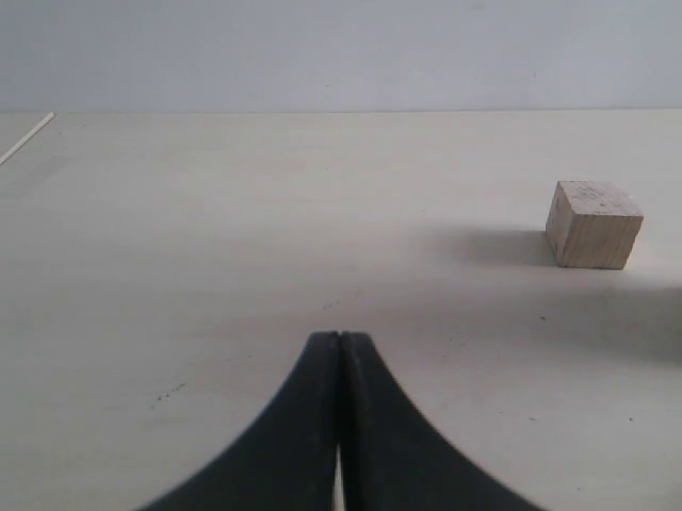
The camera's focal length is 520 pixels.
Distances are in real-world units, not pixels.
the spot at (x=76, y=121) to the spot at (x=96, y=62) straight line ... 0.08 metres
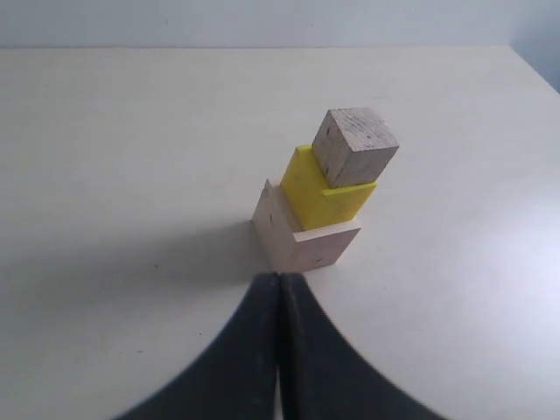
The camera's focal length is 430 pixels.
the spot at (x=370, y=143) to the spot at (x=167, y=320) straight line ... 0.25 metres
